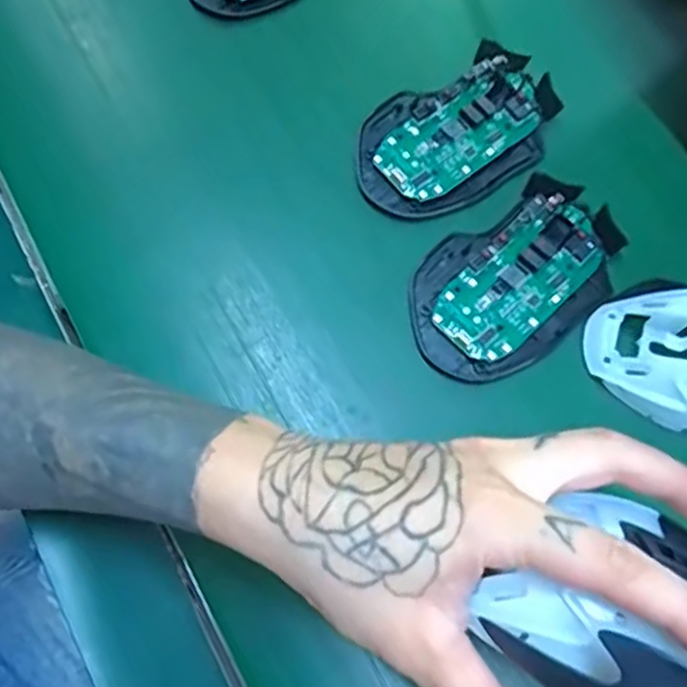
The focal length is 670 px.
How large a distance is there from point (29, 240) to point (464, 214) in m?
0.225

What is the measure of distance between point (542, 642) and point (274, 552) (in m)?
0.089

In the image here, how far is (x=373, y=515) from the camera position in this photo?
0.691 ft

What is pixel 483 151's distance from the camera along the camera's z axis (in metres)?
0.364

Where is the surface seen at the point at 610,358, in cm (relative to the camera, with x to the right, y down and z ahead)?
(12.7, 0.7, 32.5)

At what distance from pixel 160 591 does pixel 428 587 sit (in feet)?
0.477

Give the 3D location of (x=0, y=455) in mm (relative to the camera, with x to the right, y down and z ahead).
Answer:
(-127, 41, 242)

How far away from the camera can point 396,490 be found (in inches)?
8.45

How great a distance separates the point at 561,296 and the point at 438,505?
0.550 ft

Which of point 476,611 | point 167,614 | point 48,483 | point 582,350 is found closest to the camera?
point 476,611

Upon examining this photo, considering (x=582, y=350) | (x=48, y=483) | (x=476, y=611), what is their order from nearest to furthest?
(x=476, y=611) → (x=48, y=483) → (x=582, y=350)

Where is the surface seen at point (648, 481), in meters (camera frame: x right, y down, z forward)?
(0.104, 0.047, 0.232)

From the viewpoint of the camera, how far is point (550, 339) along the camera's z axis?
1.094 feet

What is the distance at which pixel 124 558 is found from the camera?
298 mm

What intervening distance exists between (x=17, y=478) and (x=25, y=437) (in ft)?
0.070

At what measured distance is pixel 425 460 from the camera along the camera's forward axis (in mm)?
224

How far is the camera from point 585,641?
208 mm

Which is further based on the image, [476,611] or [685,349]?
[685,349]

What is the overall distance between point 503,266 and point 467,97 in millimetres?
101

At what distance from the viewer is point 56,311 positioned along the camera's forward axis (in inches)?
13.24

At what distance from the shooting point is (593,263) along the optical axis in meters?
0.344

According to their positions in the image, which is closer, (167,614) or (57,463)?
(57,463)

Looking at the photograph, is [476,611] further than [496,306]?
No
